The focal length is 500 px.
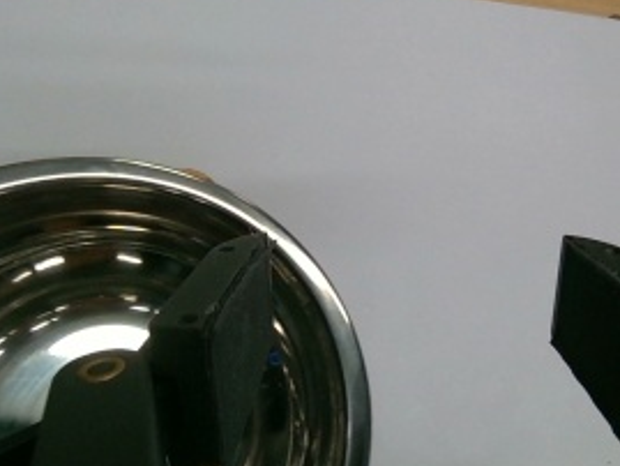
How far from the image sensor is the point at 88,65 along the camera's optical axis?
0.22 metres

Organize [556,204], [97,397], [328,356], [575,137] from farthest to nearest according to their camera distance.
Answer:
[575,137], [556,204], [328,356], [97,397]

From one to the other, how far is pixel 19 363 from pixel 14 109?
95 millimetres

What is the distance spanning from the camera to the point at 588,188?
289mm

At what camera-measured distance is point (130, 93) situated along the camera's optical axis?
21.7 cm

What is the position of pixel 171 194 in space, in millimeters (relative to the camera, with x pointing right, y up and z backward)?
(-40, 11, -153)

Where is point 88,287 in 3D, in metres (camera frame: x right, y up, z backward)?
(-0.071, -0.018, -0.173)

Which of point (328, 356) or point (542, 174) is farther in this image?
point (542, 174)

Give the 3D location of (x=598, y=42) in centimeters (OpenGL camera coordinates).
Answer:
(21.6, 14.3, -35.2)

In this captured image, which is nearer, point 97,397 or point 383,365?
point 97,397

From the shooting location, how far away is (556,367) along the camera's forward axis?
9.10 inches

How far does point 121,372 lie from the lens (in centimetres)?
7.1

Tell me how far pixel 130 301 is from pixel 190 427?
0.369ft

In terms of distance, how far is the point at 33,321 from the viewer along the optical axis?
0.17 meters

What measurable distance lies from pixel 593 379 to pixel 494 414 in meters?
0.14

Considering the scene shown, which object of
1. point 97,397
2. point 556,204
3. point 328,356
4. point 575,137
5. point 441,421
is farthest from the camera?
point 575,137

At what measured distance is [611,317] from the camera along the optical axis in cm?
7.9

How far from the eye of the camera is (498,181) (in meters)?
0.27

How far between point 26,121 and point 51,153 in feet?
0.05

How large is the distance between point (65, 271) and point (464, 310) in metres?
0.16

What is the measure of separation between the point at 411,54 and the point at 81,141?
0.580 ft

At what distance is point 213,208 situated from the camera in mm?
155

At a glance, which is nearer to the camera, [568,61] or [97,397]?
[97,397]
